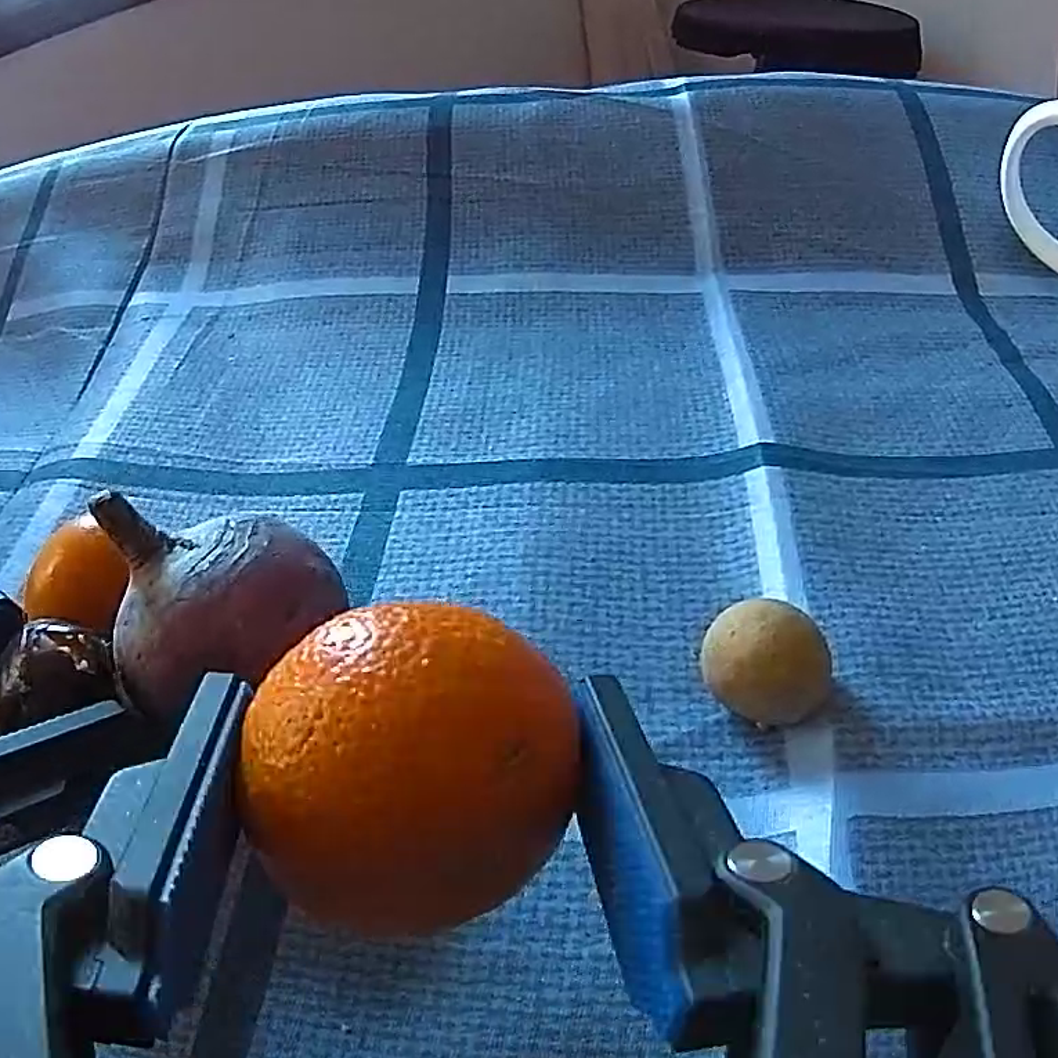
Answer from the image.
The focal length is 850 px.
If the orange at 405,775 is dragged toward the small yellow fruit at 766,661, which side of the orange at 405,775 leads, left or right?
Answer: right
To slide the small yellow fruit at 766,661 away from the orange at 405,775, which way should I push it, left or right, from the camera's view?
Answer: right
